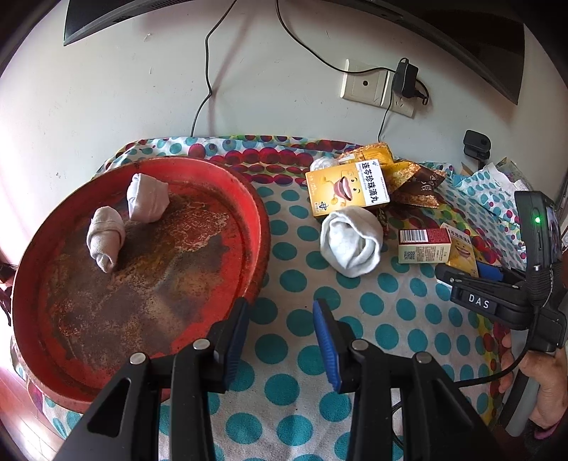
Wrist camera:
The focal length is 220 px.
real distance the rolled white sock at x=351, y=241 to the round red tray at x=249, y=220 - 10.9 cm.
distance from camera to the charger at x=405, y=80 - 25.7 cm.
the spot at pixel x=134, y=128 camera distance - 33.2 cm.
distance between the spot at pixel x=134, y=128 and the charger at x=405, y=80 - 53.9 cm.
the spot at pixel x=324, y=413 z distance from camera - 11.8 cm.
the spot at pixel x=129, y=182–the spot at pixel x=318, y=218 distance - 28.8 cm.
